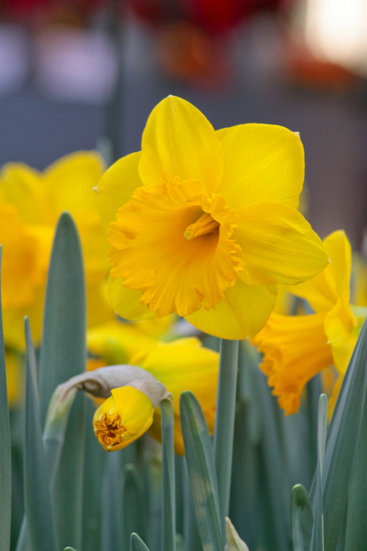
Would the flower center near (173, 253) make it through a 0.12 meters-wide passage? Yep
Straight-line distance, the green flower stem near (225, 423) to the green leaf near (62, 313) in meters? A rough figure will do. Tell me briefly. Approximately 0.09 meters.
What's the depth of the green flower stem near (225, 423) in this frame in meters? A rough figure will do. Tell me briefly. 0.31 meters, roughly.
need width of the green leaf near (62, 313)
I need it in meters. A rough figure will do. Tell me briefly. Maybe 0.02 meters.
